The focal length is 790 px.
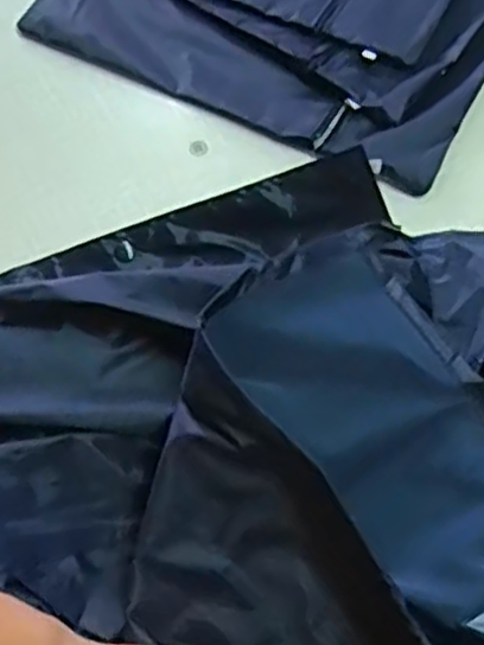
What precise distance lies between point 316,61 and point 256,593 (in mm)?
396

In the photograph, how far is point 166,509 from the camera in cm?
41.6

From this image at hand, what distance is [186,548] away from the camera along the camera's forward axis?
41.9cm

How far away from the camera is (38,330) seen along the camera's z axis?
472mm

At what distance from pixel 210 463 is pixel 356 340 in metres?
0.12

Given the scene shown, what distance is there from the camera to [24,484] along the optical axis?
41.5 cm

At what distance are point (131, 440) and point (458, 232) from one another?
26.6 cm

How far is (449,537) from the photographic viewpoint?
425 mm

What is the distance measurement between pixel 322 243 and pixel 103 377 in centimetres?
15.7

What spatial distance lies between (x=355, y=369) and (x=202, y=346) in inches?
3.74

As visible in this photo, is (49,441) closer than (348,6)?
Yes

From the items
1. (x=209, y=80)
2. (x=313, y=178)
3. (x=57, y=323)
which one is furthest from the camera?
(x=209, y=80)

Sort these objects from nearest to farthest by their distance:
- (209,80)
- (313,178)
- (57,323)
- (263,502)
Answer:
(263,502) → (57,323) → (313,178) → (209,80)

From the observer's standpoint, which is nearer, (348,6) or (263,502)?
(263,502)

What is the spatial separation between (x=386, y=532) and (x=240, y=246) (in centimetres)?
21.3

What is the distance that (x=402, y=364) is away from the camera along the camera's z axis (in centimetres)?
46.4

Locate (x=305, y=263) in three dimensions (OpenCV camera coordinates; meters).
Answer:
(0.038, -0.036, 0.482)

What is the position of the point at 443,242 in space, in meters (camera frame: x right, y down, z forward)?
(0.137, -0.054, 0.540)

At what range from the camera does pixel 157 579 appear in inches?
16.41

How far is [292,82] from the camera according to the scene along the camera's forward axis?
1.990 ft

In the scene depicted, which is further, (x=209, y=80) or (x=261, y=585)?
(x=209, y=80)

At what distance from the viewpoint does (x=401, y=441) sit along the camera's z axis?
44.8 cm

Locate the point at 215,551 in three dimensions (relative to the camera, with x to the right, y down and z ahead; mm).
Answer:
(-14, 122, 421)
